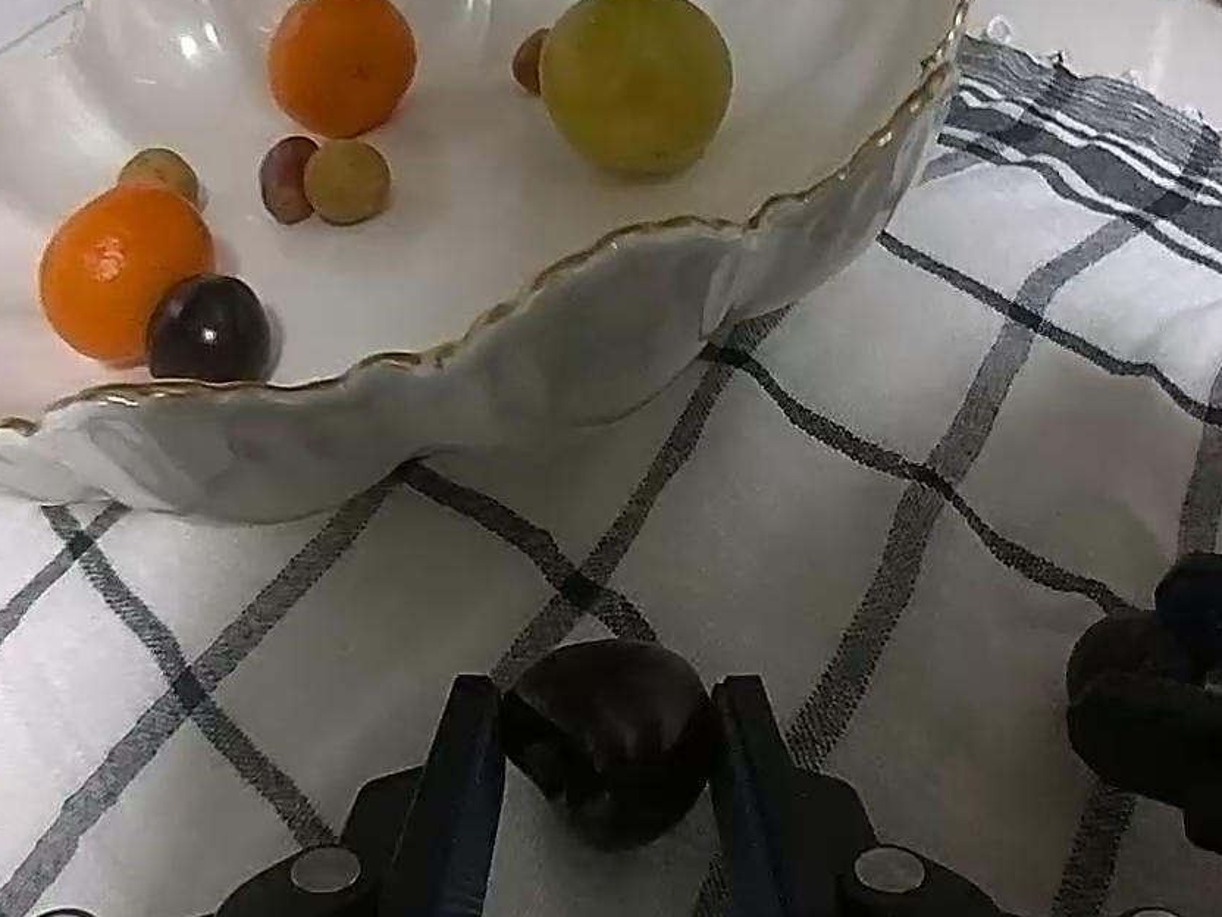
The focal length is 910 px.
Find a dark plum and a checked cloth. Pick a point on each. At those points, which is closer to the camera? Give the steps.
Dark plum: pixel (610, 744), depth: about 10.9 cm
Checked cloth: pixel (1130, 382), depth: about 17.2 cm
Comparison: 10.9 < 17.2
Answer: dark plum
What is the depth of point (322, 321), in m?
0.20
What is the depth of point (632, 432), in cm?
17.8
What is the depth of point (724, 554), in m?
0.16
